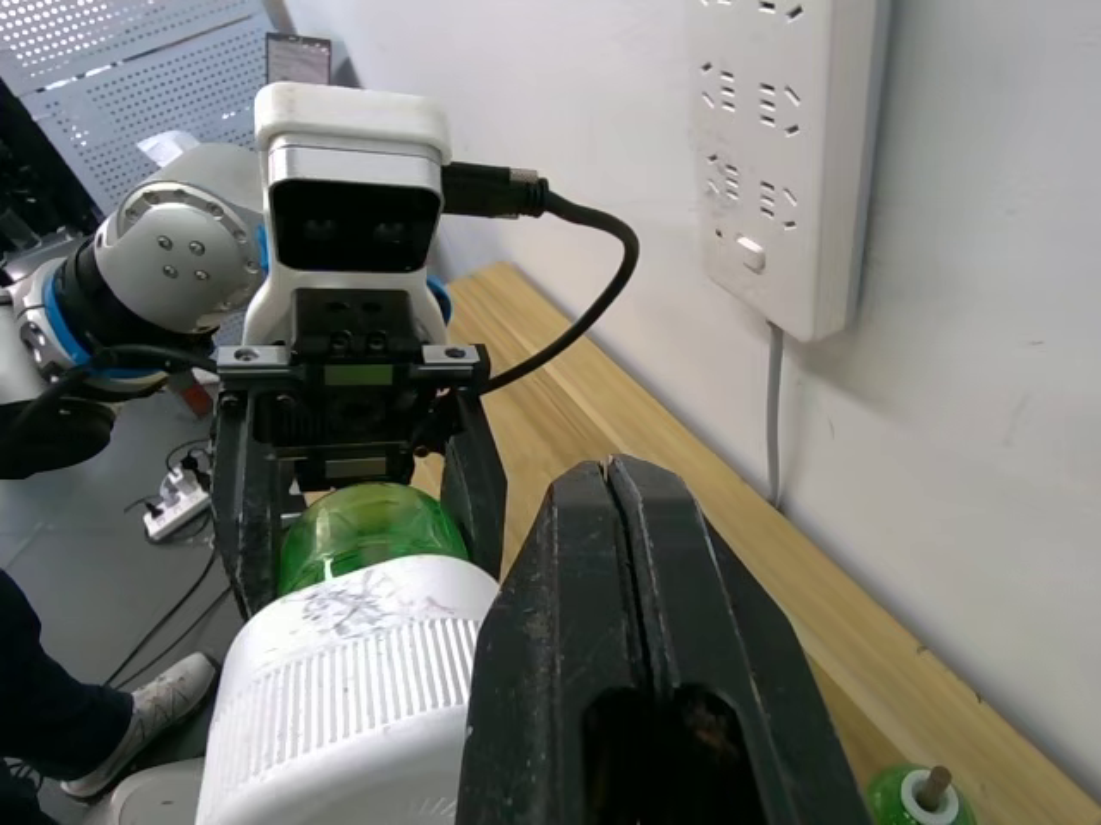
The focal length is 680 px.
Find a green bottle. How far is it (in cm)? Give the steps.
Pixel: (365, 525)
Opposite edges: (282, 547), (446, 515)
Span in pixels = sqrt((446 - 282)**2 + (547 - 515)**2) = 167 px
Real span ~ 3.6 cm
Distance from the camera = focal length * real span / span in pixels = 680 * 3.6 / 167 = 14.7 cm
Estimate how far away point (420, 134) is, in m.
0.166
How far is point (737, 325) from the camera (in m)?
0.425
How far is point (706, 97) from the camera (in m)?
0.297
